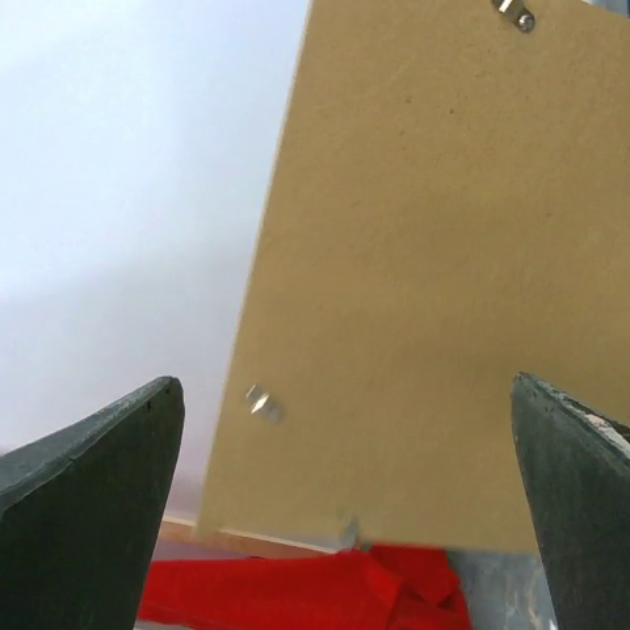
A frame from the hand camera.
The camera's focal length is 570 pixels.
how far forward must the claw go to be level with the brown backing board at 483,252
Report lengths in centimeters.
10.9
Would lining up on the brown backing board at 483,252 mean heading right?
Yes
